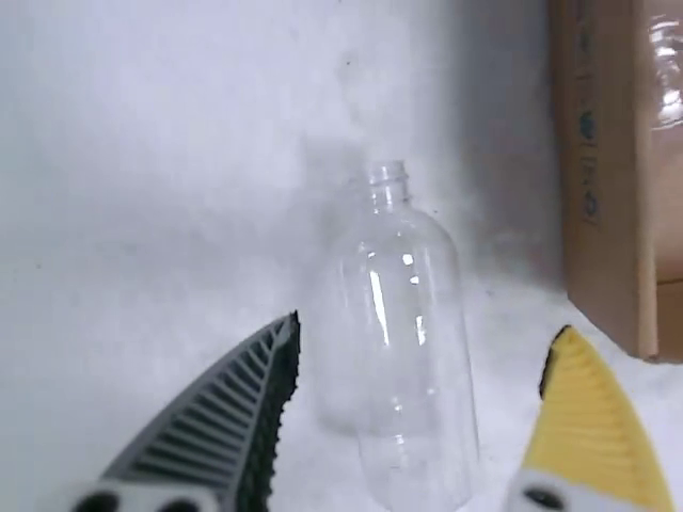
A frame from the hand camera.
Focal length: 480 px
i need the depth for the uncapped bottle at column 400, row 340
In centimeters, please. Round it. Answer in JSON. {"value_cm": 18}
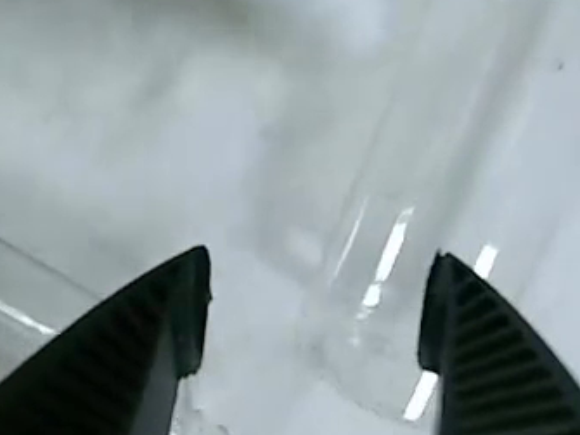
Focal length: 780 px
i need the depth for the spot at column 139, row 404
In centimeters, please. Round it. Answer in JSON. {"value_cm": 10}
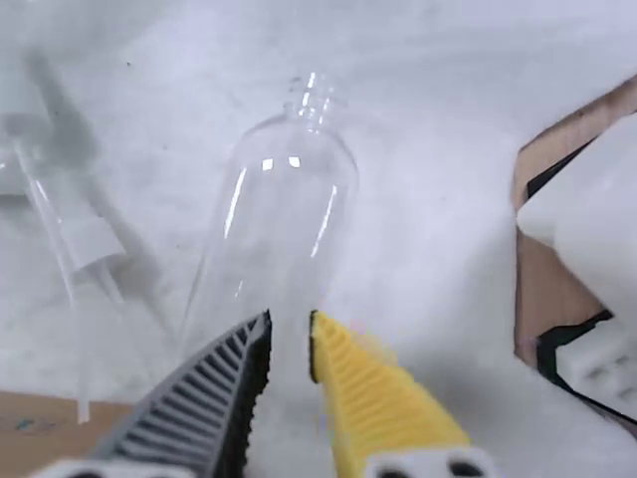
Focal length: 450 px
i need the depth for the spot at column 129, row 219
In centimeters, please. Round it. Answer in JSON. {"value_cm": 19}
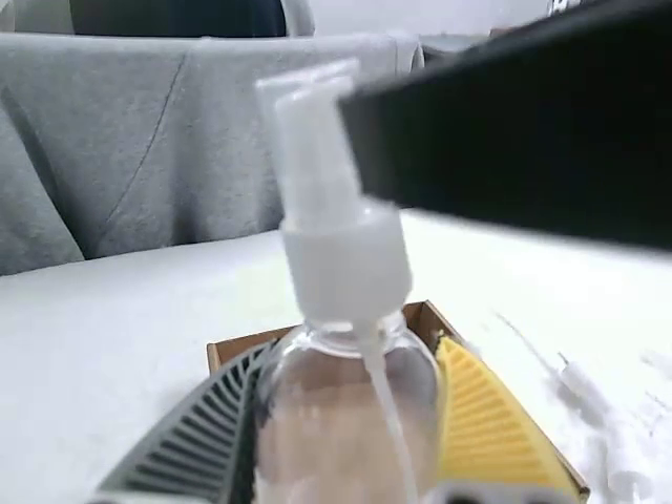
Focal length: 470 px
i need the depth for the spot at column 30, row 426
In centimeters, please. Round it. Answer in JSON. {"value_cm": 31}
